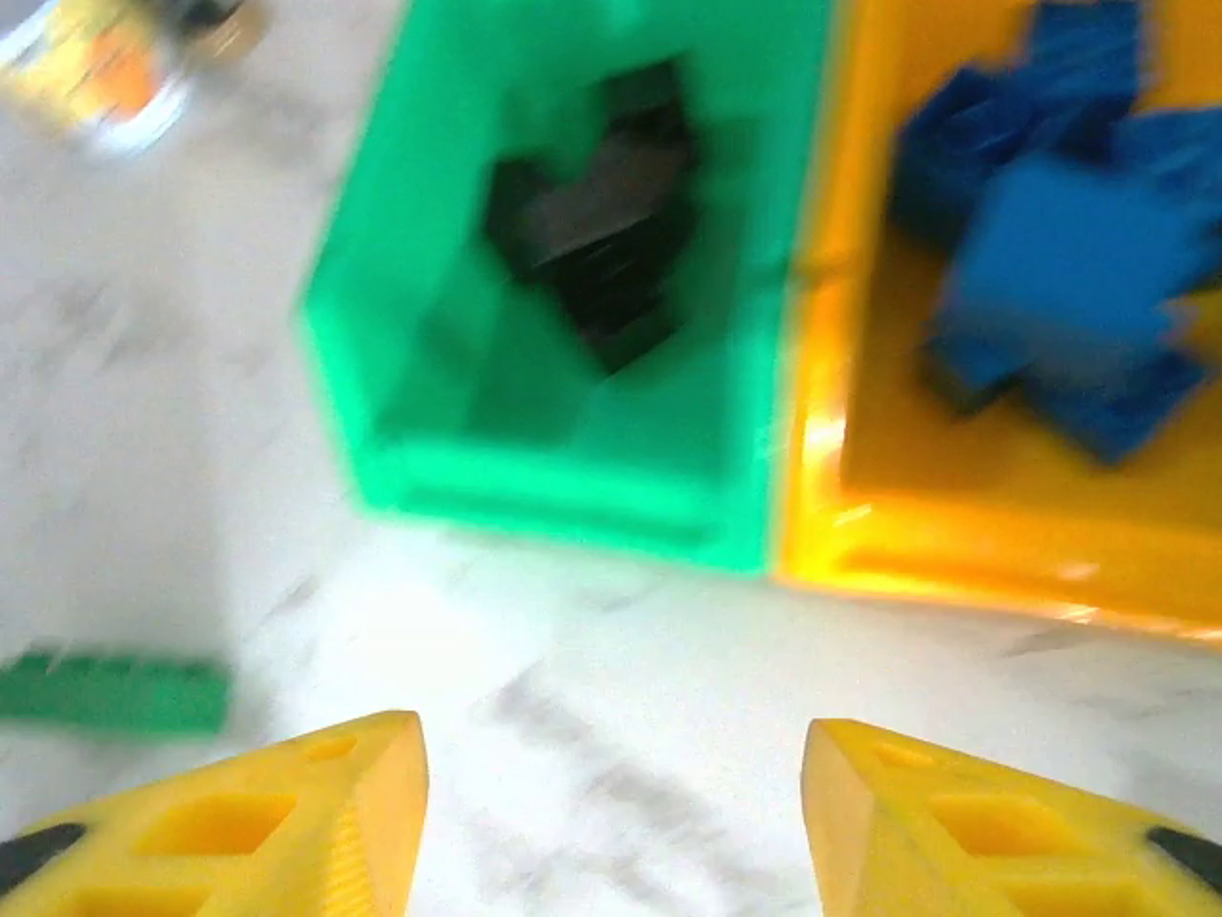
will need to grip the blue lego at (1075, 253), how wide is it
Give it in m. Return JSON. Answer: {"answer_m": 0.043}
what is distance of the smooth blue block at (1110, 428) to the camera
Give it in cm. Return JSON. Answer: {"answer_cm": 18.6}
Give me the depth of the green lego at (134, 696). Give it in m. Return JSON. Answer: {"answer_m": 0.219}
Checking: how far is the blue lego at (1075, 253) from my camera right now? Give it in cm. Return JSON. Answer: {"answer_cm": 15.5}
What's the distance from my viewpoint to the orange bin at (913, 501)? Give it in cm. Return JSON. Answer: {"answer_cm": 16.7}
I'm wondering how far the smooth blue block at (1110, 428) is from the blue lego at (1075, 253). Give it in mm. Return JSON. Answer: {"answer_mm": 55}
